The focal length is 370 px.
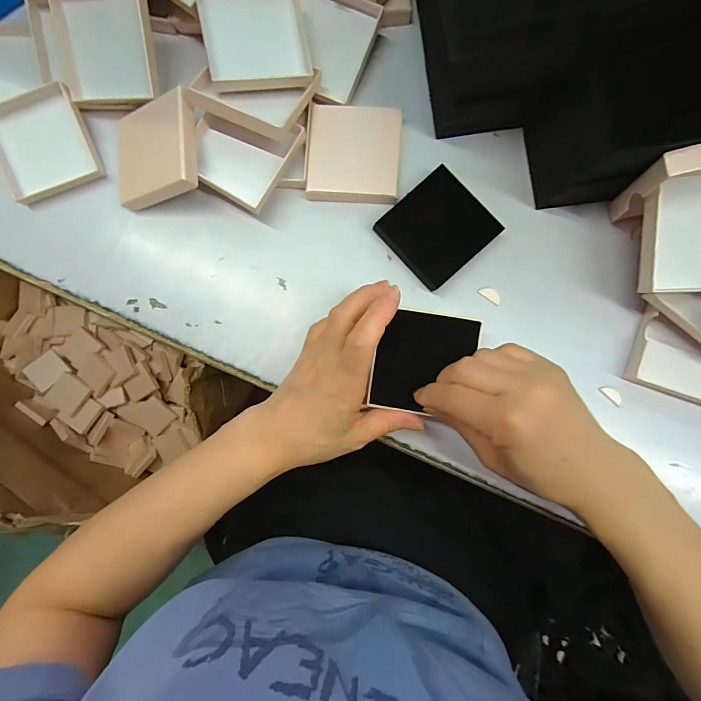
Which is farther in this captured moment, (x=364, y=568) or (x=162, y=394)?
(x=162, y=394)

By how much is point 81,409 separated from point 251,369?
82.7 cm

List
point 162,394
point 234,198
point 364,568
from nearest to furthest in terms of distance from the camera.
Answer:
1. point 364,568
2. point 234,198
3. point 162,394

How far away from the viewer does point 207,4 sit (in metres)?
0.26

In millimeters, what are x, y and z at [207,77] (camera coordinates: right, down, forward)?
(-106, -201, 261)

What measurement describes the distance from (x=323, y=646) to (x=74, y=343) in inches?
40.35

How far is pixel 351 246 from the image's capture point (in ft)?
1.00

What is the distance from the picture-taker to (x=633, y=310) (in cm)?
30.1

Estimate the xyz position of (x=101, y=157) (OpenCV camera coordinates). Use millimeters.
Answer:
(-220, -170, 309)

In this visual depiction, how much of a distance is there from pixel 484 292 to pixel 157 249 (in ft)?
0.91

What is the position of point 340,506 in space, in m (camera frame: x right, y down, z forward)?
(-0.012, 0.150, 0.362)

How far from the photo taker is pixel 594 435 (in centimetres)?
22.1

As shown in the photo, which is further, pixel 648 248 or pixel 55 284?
pixel 55 284

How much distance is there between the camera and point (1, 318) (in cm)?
94.4

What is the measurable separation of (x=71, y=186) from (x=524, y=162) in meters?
0.39

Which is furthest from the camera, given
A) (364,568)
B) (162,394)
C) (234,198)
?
(162,394)

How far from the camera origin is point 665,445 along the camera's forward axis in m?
0.30

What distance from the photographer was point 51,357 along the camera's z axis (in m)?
0.87

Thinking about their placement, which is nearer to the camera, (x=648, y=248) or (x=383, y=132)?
(x=648, y=248)

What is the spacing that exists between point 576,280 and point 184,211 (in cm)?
33.2

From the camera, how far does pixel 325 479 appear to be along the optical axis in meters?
0.37

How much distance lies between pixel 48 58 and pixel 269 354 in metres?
0.32

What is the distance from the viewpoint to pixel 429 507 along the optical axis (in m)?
0.37
